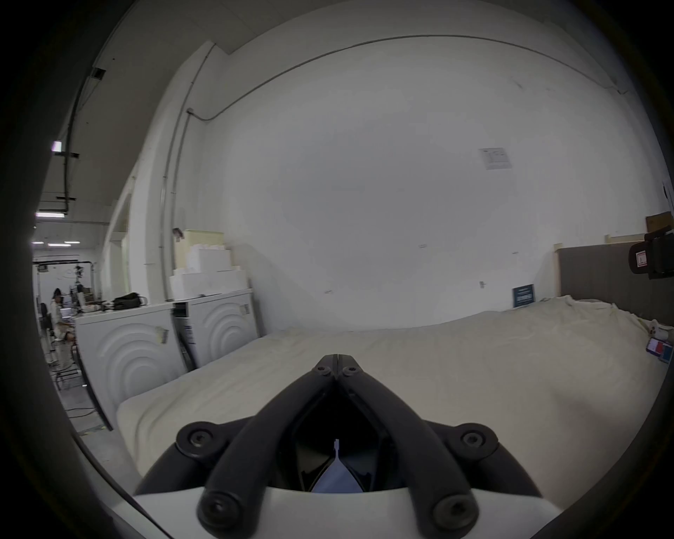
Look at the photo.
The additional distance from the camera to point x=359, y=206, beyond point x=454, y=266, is 7.1 inches.
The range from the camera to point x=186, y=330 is 34.7 inches.
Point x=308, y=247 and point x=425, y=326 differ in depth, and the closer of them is point x=425, y=326.
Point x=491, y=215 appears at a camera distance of 37.7 inches.
